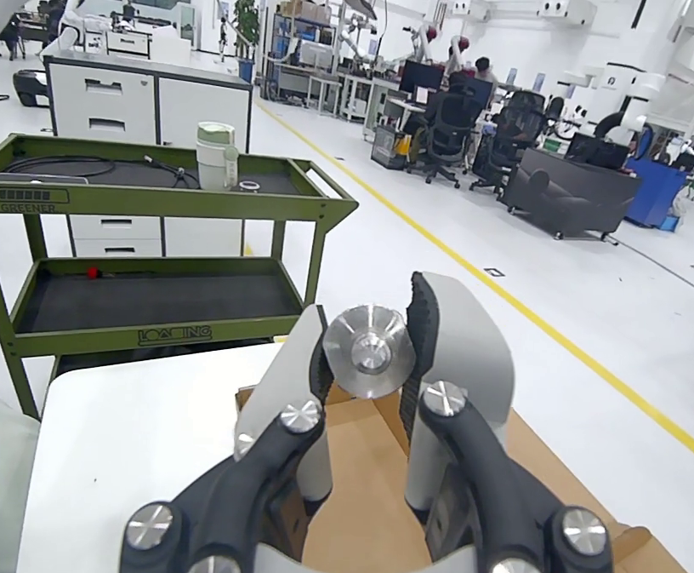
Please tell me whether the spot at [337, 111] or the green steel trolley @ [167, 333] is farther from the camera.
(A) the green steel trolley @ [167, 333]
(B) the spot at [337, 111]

(B)

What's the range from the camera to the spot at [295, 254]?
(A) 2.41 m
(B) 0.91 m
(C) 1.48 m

(A)

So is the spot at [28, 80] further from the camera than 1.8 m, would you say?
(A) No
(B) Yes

(B)

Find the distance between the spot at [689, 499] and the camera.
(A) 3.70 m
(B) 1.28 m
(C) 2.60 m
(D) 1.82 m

(B)

